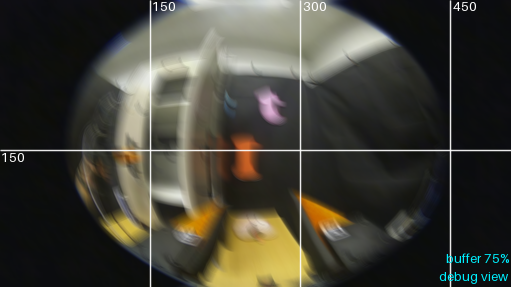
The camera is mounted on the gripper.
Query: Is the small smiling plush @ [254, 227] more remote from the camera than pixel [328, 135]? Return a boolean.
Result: False
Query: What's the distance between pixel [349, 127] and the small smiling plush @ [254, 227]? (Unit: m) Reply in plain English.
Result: Pixel [349, 127] and the small smiling plush @ [254, 227] are 0.847 m apart.
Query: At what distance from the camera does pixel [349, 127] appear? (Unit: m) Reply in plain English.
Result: The depth of pixel [349, 127] is 0.655 m.
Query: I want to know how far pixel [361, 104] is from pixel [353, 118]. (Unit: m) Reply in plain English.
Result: The segment joining pixel [361, 104] and pixel [353, 118] has a length of 0.117 m.
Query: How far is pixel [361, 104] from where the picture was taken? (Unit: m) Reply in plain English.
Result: The camera is separated from pixel [361, 104] by 0.524 m.
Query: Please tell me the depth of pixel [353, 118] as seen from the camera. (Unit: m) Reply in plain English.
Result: From the viewpoint of this photo, pixel [353, 118] is 0.607 m away.
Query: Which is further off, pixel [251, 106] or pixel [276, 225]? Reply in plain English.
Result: Between pixel [276, 225] and pixel [251, 106], the one that lies farther from the camera is pixel [251, 106].
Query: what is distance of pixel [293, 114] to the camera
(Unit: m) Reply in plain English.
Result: The depth of pixel [293, 114] is 0.830 m.
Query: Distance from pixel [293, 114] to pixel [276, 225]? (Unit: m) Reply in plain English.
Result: Pixel [293, 114] lies at a distance from pixel [276, 225] of about 0.794 m.
